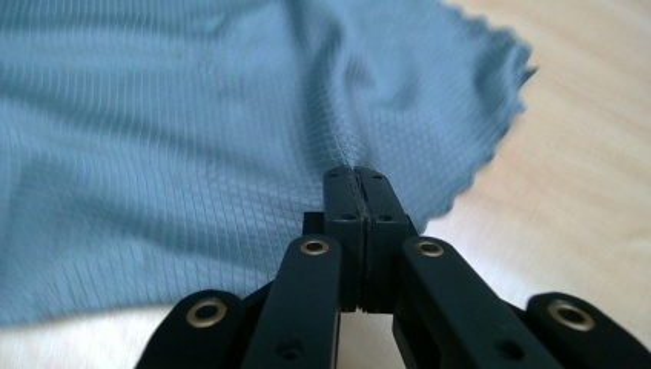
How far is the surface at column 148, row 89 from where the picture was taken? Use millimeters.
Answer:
123 millimeters
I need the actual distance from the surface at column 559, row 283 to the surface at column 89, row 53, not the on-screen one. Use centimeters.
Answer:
19.3 centimeters
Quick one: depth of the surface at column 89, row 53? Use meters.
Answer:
0.127 meters
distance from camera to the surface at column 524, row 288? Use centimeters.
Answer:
11.4 centimeters
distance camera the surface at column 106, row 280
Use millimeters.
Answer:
88 millimeters
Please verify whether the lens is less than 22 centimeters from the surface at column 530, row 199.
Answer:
yes
